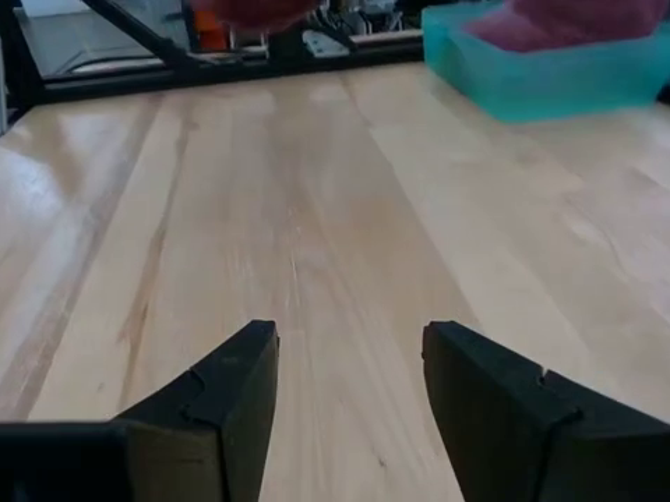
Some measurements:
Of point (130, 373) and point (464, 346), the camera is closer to point (464, 346).
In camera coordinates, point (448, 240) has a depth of 315 mm.
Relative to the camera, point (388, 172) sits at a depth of 397 mm.
